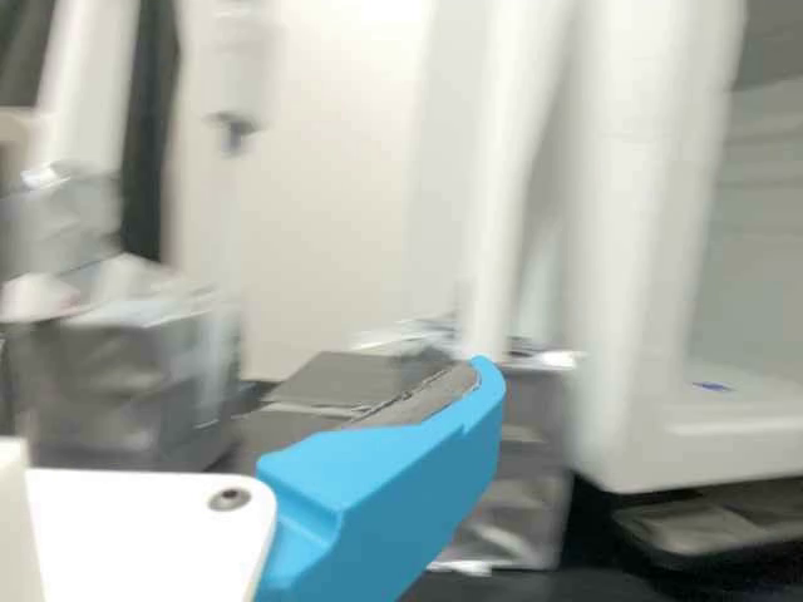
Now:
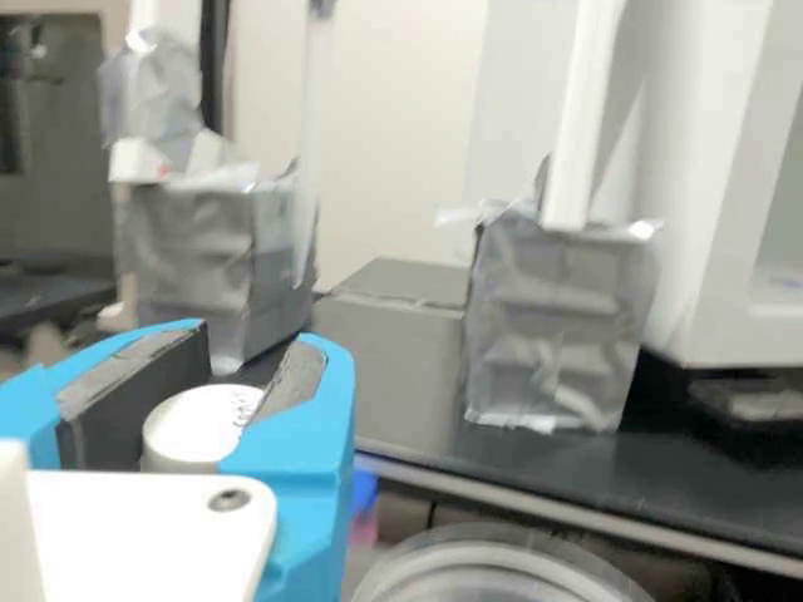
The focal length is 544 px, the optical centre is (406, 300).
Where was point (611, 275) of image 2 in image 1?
[532, 405]
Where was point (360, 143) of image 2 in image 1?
[305, 235]
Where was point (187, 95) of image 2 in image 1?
[97, 225]
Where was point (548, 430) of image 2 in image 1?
[482, 571]
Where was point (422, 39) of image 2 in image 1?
[362, 138]
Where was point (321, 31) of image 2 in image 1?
[235, 166]
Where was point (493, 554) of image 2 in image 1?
out of view
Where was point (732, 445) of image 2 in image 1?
[669, 577]
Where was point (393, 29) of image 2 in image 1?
[334, 129]
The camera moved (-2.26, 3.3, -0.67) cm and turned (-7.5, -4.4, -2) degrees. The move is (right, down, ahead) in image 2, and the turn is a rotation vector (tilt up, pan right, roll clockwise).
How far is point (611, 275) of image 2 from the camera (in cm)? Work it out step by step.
Match in image 1: (532, 405)
Lens distortion: small
Corrected for the turn = (532, 405) rotated by (7.5, 4.4, 2) degrees = (572, 339)
Shift in y = 339 − 275 = 64 px
Pixels from centre = 339 − 300 = 39 px
Depth = (focal length × move down − pixels from centre × move ahead) ÷ shift = (544 × 3.3 − 39 × (-0.67)) ÷ 64 = (1795.2 − (-26.13)) ÷ 64 = 1821.33 ÷ 64 = 28.5 cm
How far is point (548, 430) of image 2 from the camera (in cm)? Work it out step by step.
Match in image 1: (482, 571)
Lens distortion: small
Corrected for the turn = (482, 571) rotated by (7.5, 4.4, 2) degrees = (512, 493)
Shift in y = 493 − 430 = 63 px
Pixels from centre = 493 − 300 = 193 px
Depth = (focal length × move down − pixels from centre × move ahead) ÷ shift = (544 × 3.3 − 193 × (-0.67)) ÷ 63 = (1795.2 − (-129.31)) ÷ 63 = 1924.51 ÷ 63 = 30.5 cm
